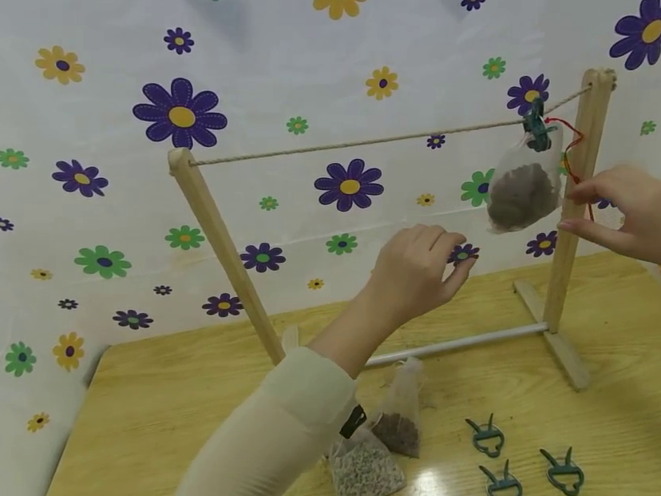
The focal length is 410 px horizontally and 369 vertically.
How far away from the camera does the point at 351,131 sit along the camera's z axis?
0.52 metres

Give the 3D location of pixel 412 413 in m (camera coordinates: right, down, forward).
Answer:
(0.113, 0.253, 0.563)

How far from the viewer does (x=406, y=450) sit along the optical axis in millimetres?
535

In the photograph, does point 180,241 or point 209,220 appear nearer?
point 209,220

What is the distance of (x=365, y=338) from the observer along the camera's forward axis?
14.04 inches

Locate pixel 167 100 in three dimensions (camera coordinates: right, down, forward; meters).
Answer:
(-0.183, -0.185, 0.477)

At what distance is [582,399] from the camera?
1.776 feet

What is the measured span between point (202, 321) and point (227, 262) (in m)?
0.40

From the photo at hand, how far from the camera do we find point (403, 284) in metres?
0.37

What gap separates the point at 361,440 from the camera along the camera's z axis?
1.771 feet

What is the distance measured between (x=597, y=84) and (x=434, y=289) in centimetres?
24.5

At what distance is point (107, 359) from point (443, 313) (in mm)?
601

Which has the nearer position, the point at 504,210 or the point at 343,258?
the point at 504,210

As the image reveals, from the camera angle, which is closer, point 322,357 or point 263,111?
point 322,357

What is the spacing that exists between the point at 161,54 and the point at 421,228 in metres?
0.34

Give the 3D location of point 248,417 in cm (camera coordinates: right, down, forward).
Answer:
(-6.0, 13.8, 31.3)

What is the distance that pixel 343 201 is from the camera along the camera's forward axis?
0.61 m

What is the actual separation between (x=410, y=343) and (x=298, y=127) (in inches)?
16.28

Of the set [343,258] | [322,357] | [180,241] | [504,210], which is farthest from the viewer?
[343,258]

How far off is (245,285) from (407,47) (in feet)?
1.16

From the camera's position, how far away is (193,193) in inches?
13.94

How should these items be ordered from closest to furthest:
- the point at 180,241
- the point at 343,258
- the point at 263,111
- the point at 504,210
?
the point at 504,210, the point at 263,111, the point at 180,241, the point at 343,258

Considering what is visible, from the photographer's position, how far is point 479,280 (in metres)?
0.73
